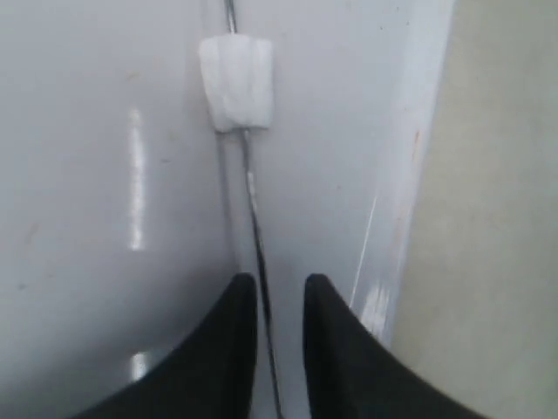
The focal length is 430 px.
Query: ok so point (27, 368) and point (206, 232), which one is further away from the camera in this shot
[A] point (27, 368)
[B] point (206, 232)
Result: B
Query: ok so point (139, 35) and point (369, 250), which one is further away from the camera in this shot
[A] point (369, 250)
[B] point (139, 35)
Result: A
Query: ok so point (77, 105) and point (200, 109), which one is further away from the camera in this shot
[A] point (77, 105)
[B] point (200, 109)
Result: B
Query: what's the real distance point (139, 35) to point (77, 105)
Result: 0.026 metres
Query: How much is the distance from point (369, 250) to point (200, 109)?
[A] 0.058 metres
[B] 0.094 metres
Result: B
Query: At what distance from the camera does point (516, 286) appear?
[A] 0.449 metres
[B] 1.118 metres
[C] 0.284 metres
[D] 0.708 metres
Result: C
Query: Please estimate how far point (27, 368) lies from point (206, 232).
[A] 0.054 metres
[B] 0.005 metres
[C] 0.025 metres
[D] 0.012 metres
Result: A
